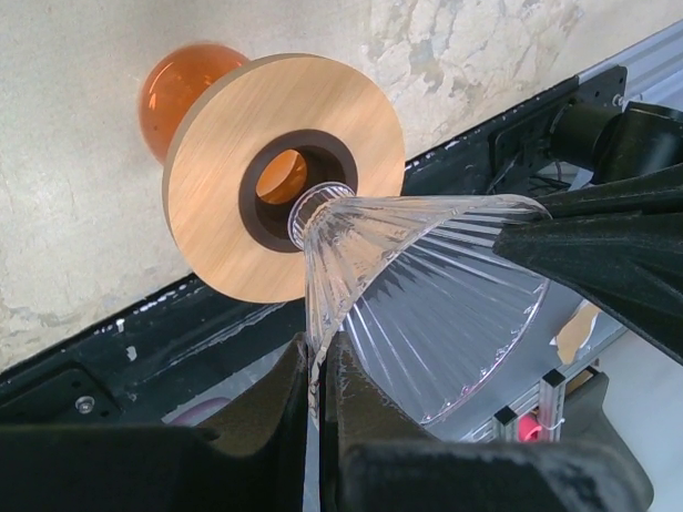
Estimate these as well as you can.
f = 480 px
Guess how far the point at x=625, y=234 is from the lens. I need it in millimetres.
~124 mm

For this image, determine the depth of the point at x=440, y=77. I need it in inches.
~16.2 in

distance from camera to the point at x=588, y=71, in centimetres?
~50.7 cm

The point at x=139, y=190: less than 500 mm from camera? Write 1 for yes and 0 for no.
1

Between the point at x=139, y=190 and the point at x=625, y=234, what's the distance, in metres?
~0.296 m

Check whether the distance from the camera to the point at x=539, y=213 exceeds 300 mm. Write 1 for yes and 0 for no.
0

